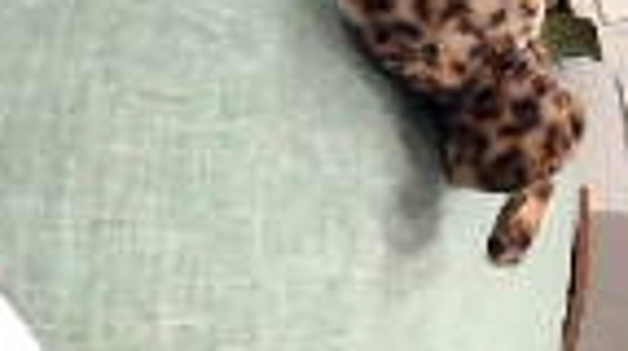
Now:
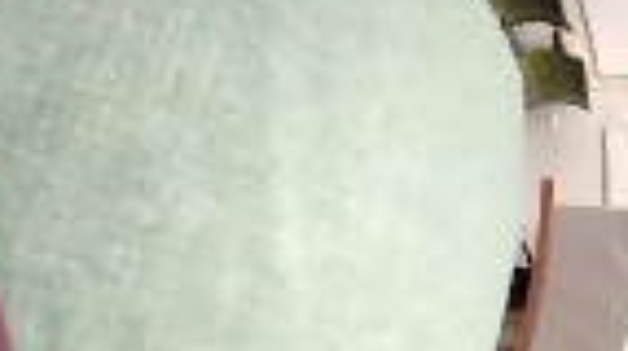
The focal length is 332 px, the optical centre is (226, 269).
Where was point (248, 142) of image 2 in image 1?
out of view
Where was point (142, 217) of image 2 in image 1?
out of view
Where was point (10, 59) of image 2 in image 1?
out of view
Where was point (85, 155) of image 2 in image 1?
out of view
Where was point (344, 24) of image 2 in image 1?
[496, 311]
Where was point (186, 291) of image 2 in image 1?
out of view
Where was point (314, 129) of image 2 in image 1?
out of view
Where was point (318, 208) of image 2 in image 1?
out of view
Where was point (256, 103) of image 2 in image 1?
out of view
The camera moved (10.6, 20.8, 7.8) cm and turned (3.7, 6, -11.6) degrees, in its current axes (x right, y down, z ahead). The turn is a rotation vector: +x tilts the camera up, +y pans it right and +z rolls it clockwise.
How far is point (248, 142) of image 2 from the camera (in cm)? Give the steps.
In image 1: out of view, so can't triangulate
Depth ≈ 12.1 cm
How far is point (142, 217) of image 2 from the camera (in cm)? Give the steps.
In image 1: out of view, so can't triangulate
Depth ≈ 10.5 cm
